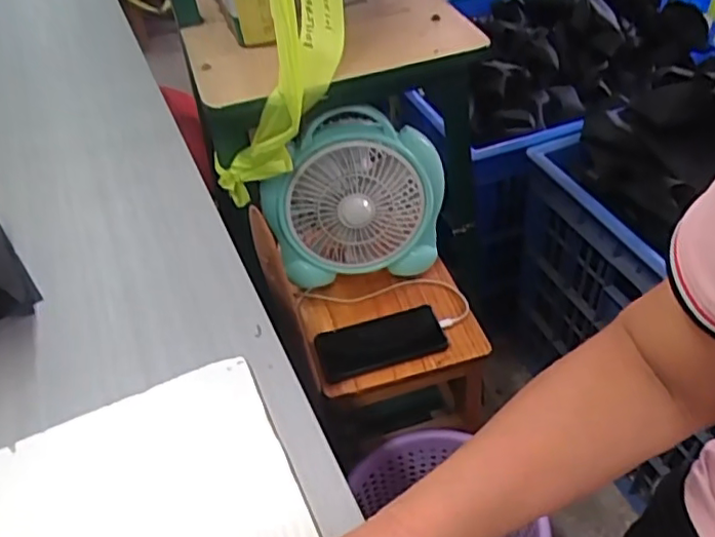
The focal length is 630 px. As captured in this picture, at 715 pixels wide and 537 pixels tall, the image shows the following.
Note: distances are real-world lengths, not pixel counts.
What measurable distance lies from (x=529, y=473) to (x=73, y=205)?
1.545ft

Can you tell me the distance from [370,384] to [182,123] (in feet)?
2.98

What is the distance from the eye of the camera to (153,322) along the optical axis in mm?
484

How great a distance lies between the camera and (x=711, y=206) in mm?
301

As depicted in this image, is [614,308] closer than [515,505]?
No

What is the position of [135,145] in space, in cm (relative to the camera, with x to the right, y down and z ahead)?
(-22.2, -12.3, 64.0)

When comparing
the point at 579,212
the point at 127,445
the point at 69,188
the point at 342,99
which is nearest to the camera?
the point at 127,445

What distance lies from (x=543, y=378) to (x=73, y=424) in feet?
0.97

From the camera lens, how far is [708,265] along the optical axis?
0.949 ft

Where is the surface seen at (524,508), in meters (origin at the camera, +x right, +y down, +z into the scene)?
(0.088, 0.126, 0.327)

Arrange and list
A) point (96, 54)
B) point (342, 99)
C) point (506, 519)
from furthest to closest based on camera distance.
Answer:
point (96, 54)
point (342, 99)
point (506, 519)

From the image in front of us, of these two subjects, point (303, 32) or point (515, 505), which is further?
point (303, 32)

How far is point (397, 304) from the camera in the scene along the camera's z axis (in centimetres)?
86.6

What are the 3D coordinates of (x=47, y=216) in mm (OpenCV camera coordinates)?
(-281, -47, 580)

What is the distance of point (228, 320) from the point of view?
18.56 inches

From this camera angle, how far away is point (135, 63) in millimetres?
757

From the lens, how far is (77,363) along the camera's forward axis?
1.511 feet

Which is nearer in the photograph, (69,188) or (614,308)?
(69,188)

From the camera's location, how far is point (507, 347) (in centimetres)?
128.3

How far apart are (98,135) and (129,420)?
37.8cm

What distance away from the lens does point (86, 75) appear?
80.2cm

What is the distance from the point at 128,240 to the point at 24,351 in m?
0.13

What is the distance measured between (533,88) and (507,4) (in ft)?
1.10
